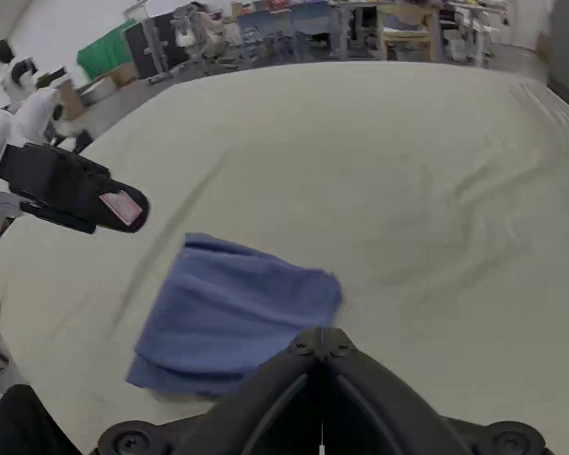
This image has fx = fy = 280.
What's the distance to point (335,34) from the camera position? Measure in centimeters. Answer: 264.6
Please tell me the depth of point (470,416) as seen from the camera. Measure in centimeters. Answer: 19.0
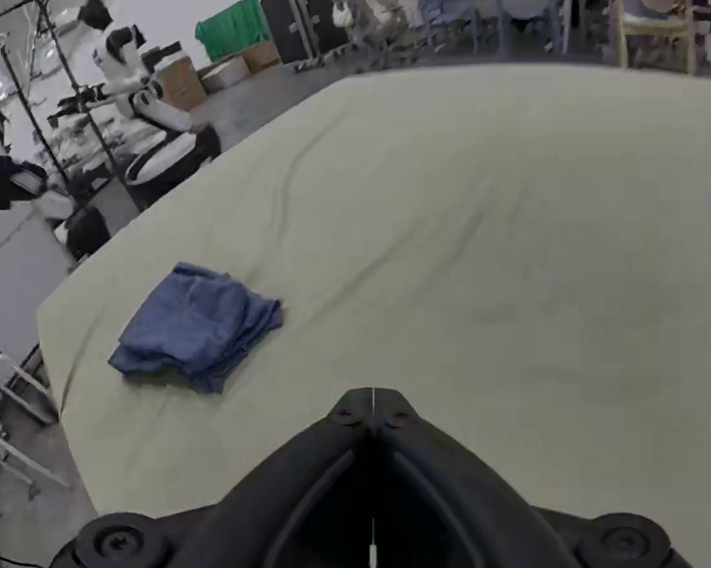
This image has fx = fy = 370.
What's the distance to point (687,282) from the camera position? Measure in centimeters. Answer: 31.2
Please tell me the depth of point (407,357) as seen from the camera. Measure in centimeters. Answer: 38.6
